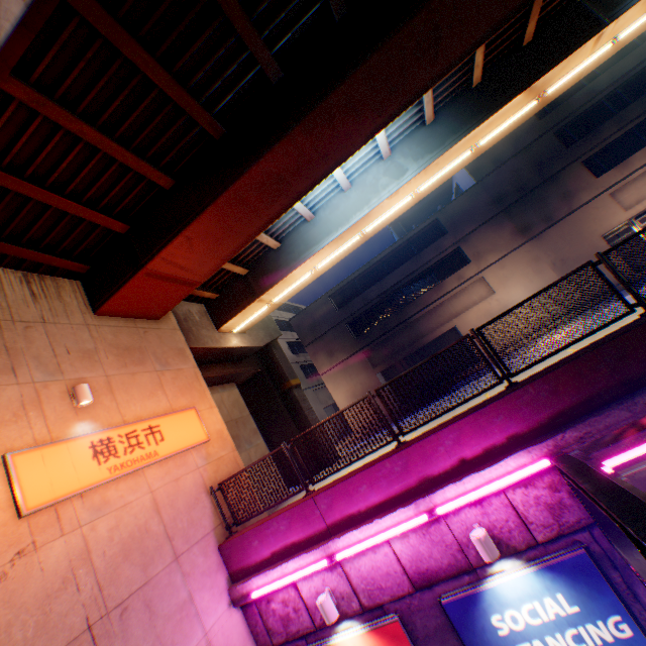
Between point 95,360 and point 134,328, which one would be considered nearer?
point 95,360

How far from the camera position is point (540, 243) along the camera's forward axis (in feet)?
77.7

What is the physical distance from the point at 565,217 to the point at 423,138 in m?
18.4

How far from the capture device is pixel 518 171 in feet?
80.3

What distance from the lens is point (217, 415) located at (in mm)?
10414

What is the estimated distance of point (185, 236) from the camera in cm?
798

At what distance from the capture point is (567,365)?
5.56 m

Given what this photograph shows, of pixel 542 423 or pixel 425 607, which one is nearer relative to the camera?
pixel 542 423

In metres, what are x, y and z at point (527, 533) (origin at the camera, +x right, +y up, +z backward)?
(3.53, -3.63, -5.58)

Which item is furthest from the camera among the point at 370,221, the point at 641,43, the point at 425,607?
the point at 641,43

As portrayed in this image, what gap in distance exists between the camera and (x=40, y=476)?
5.75 m

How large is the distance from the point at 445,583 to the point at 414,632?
117 cm

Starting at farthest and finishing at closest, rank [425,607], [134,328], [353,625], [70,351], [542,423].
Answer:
[134,328] → [70,351] → [353,625] → [425,607] → [542,423]

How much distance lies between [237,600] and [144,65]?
1105cm

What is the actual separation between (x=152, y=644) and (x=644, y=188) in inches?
1308

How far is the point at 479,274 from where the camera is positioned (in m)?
25.0

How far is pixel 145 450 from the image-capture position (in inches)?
301

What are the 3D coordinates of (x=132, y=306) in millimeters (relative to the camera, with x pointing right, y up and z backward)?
(-5486, 480, -9312)

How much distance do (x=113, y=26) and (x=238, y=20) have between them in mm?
2095

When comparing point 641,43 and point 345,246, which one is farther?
point 641,43

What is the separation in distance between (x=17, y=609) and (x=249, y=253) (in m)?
11.0

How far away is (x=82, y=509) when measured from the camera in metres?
6.05

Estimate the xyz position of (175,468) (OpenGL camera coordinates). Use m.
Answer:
(-3.71, -3.65, -8.09)
